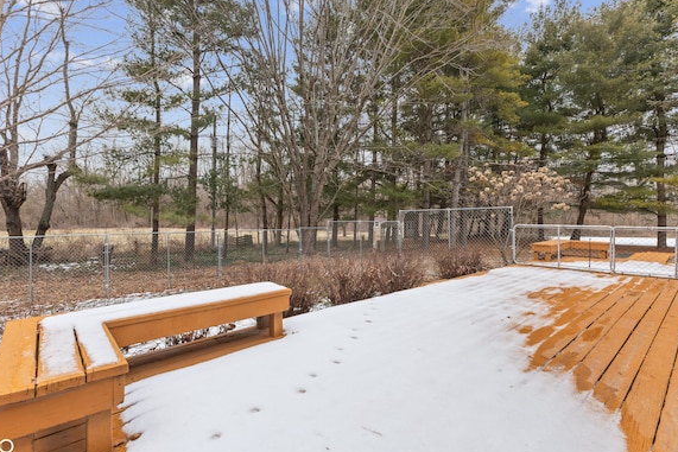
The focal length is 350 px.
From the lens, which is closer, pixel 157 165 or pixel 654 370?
pixel 654 370

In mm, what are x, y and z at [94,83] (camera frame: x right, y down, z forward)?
(-3884, -2268, 5593)

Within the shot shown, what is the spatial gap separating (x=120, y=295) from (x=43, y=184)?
1336 cm

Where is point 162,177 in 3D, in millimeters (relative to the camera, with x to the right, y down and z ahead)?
(-5754, -1593, 11490)

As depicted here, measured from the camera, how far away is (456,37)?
10.9 meters

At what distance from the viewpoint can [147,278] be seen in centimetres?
927

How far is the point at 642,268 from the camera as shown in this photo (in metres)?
6.89

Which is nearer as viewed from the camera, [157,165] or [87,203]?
[157,165]

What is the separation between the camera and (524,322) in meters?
3.47

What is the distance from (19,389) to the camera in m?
1.23

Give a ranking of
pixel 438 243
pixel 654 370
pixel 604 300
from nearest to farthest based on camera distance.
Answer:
pixel 654 370, pixel 604 300, pixel 438 243

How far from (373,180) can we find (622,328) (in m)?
13.1

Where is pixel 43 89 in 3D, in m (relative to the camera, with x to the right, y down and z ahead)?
(-4.36, -2.02, 5.21)

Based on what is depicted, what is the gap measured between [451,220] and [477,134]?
17.9ft

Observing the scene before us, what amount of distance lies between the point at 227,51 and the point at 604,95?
14.4 meters

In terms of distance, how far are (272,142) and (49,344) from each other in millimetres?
9844

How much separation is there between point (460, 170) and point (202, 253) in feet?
33.2

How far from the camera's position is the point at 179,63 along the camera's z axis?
1016cm

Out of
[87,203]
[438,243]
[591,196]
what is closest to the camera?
[438,243]

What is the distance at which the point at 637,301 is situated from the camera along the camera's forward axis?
13.9 feet

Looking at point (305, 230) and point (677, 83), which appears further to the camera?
point (677, 83)

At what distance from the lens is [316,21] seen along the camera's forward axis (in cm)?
965

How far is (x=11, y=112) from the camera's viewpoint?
6.08m
